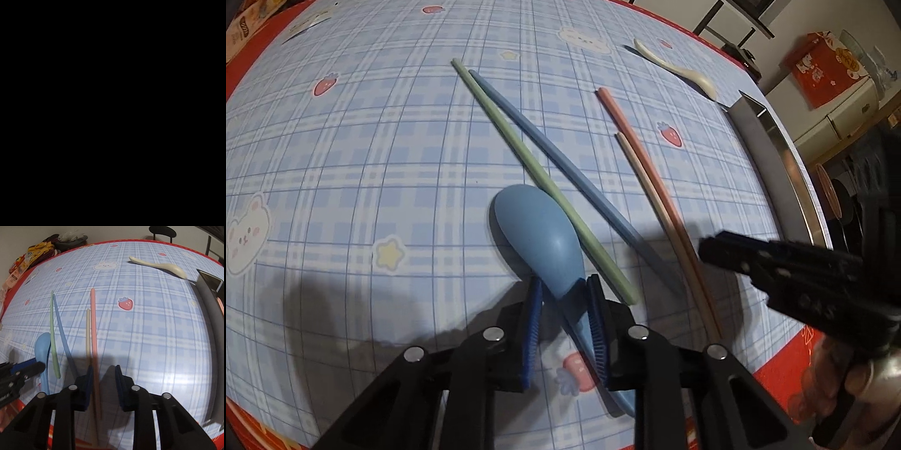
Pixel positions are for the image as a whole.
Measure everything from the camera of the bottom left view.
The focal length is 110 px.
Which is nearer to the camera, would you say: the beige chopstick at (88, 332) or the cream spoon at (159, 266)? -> the beige chopstick
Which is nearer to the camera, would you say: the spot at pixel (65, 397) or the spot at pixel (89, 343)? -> the spot at pixel (65, 397)
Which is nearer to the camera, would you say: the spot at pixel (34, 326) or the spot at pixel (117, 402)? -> the spot at pixel (117, 402)
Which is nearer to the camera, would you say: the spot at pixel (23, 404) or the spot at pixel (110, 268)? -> the spot at pixel (23, 404)
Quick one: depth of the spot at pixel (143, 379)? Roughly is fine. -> 5 inches
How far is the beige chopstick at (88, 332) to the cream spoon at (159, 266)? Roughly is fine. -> 9 inches
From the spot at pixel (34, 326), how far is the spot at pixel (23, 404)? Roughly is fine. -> 7 inches
